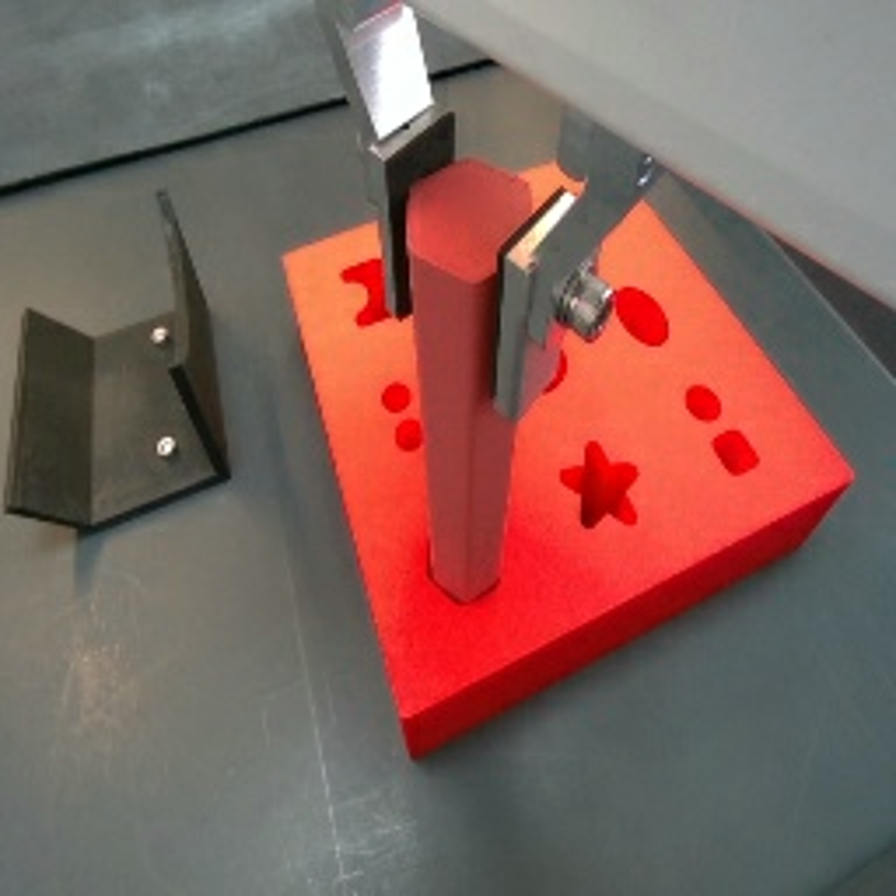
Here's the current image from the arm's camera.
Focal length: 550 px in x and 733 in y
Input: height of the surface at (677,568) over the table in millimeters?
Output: It's 49 millimeters up.
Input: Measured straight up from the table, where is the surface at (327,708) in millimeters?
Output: It's 0 millimeters up.
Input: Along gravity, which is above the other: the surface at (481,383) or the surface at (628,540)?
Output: The surface at (481,383) is higher.
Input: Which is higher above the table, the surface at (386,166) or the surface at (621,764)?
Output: The surface at (386,166) is higher.
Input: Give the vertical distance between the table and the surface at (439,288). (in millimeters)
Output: Its height is 180 millimeters.
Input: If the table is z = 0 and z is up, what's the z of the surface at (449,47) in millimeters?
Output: Its height is 15 millimeters.
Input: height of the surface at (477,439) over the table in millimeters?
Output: Its height is 142 millimeters.
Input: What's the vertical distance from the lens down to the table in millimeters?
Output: The camera is at 260 millimeters.
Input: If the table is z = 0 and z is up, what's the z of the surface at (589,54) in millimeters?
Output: Its height is 224 millimeters.
